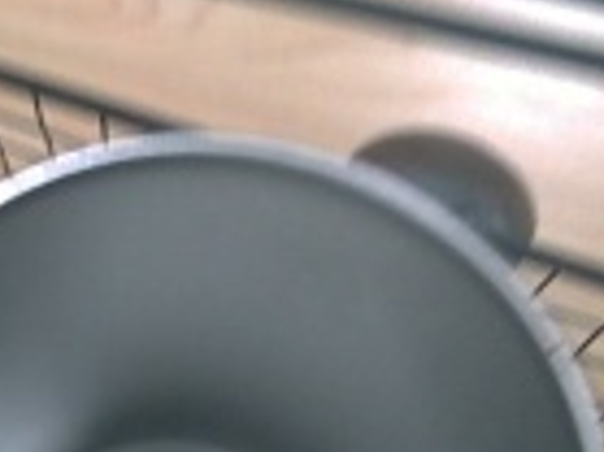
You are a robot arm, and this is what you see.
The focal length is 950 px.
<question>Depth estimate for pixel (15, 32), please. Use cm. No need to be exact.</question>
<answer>27 cm</answer>
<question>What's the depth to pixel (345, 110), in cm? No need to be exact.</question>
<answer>27 cm</answer>
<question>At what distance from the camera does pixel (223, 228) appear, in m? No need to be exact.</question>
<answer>0.13 m</answer>
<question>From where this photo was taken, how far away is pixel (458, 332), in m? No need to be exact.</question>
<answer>0.12 m</answer>
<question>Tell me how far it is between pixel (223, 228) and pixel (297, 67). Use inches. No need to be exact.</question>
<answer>6 in</answer>
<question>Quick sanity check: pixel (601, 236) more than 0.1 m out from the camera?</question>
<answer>yes</answer>
